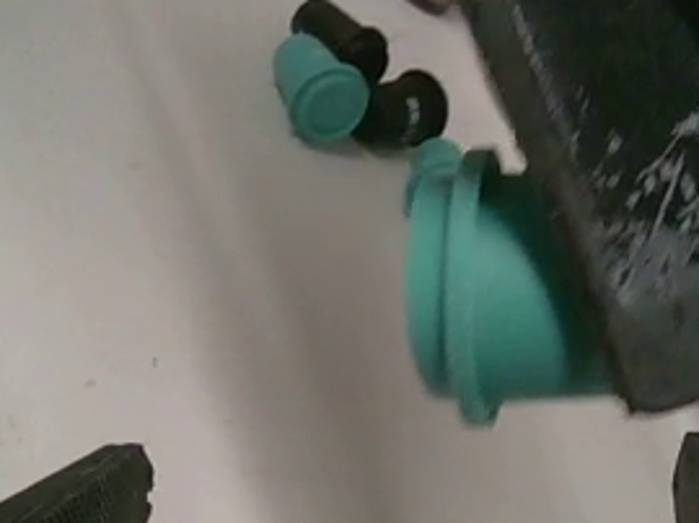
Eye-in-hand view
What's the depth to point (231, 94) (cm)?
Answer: approximately 43.7 cm
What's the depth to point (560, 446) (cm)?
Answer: approximately 41.2 cm
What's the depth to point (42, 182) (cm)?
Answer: approximately 33.8 cm
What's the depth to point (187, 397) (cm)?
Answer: approximately 31.3 cm
